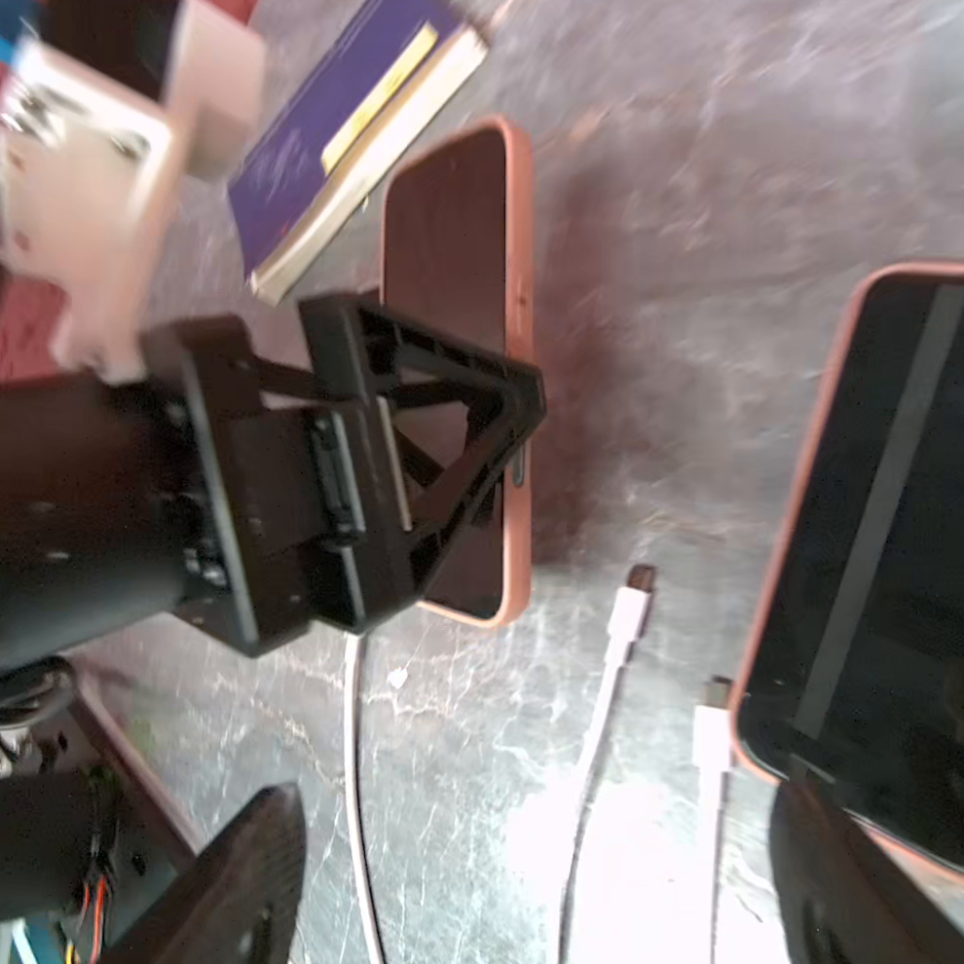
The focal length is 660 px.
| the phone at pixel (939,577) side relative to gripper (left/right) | Right |
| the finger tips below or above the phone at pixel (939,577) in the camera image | Below |
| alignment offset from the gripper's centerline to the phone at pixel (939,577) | Right 111 mm, down 20 mm |
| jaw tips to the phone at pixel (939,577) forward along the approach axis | 84 mm |
